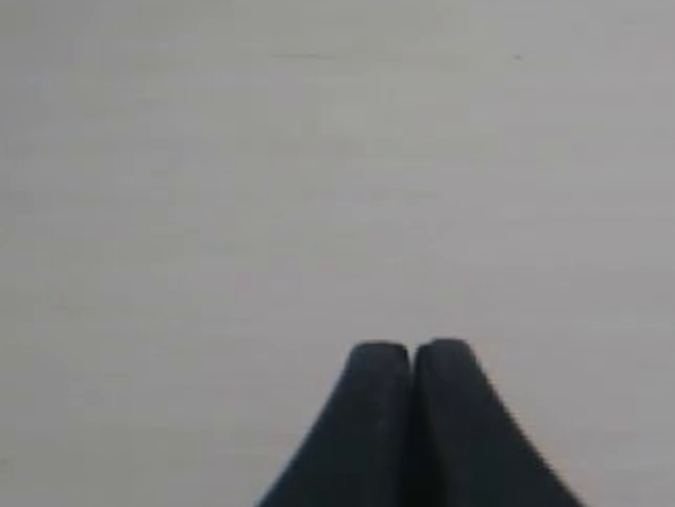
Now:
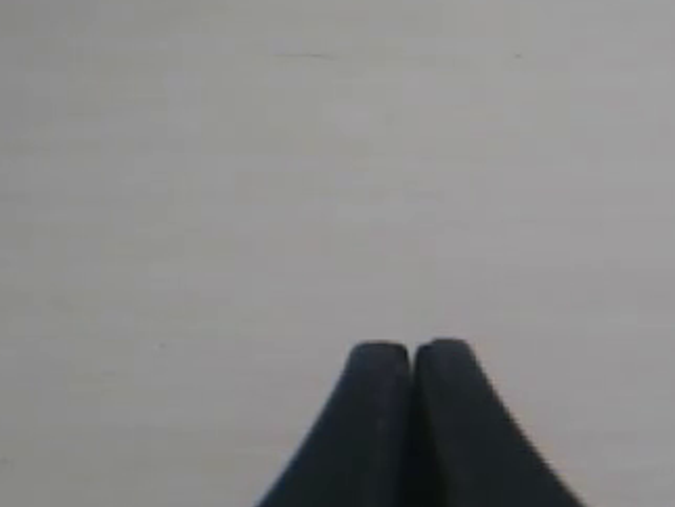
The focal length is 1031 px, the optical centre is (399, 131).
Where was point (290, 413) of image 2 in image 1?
[287, 414]
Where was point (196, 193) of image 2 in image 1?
[193, 194]
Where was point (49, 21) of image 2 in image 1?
[47, 22]
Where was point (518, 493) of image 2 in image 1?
on the gripper
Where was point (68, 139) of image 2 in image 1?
[65, 139]
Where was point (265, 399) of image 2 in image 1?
[262, 399]
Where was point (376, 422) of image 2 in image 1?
on the gripper
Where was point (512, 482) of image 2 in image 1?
on the gripper
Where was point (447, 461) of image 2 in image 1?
on the gripper
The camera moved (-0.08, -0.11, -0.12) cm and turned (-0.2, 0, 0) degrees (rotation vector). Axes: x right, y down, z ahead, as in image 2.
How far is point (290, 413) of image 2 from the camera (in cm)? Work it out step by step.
Same point in image 1: (287, 414)
Lens distortion: small
With the camera's turn undone = (287, 414) rotated by (0.2, 0, 0) degrees = (287, 410)
Shift in x = 287 - 290 = -3 px, too small to triangulate
Depth by eye ≈ 34.5 cm
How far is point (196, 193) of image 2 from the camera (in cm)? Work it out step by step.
Same point in image 1: (193, 194)
Lens distortion: small
With the camera's turn undone = (193, 194) rotated by (0.2, 0, 0) degrees = (193, 190)
Shift in x = 193 - 196 = -3 px, too small to triangulate
Depth by eye ≈ 44.7 cm
